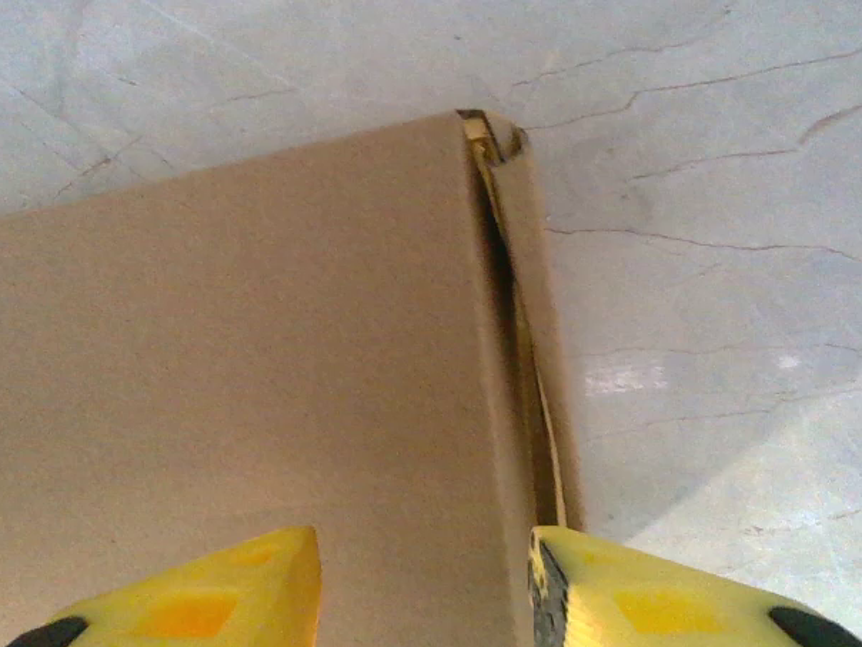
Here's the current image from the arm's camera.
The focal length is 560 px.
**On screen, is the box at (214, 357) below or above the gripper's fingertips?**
above

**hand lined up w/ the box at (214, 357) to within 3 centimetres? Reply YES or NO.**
NO

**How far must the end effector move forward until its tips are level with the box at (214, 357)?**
1.5 inches

